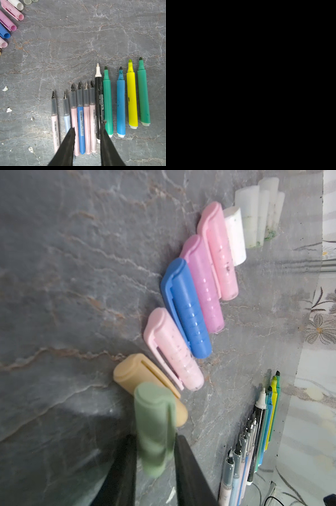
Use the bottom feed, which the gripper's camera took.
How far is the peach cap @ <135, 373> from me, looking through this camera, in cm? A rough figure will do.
8 centimeters
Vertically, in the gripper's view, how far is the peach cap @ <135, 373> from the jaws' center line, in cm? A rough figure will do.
4 centimeters up
